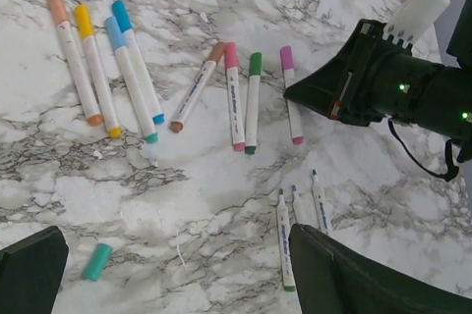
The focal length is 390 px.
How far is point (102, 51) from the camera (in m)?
0.356
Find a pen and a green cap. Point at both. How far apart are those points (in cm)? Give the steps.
Pen: at (91, 53), depth ≈ 34.0 cm
Green cap: at (103, 251), depth ≈ 31.9 cm
Offset across the image ≈ 17.3 cm
Depth offset = 34.0 - 31.9 = 2.1 cm
Distance = √(offset across the image² + depth offset²) = √(17.3² + 2.1²) = 17.4 cm
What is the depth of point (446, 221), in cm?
61.2
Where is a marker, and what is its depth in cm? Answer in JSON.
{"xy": [193, 96], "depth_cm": 38.7}
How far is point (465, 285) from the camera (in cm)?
60.8
